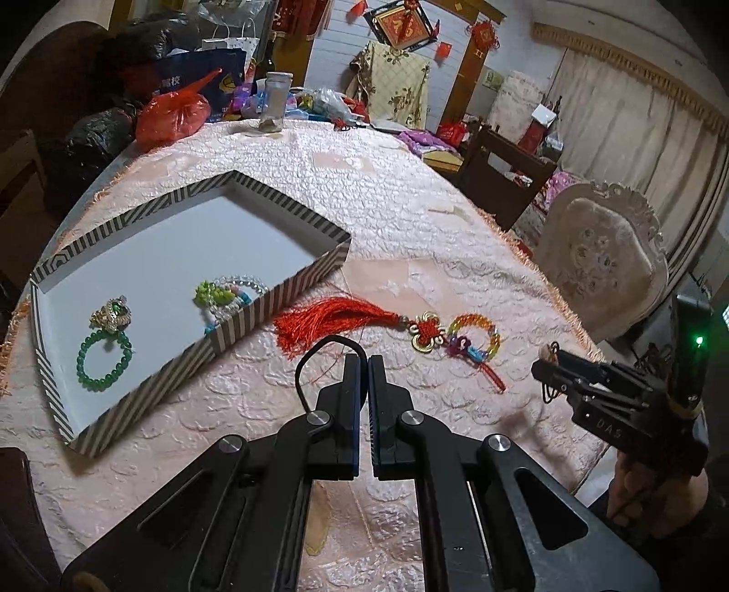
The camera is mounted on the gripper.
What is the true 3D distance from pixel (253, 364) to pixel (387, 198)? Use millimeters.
375 millimeters
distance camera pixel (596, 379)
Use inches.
7.0 inches
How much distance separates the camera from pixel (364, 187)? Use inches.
19.2 inches
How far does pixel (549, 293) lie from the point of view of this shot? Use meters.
0.394 meters
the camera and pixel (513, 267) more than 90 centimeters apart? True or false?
False
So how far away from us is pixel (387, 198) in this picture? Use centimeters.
47.5 centimeters
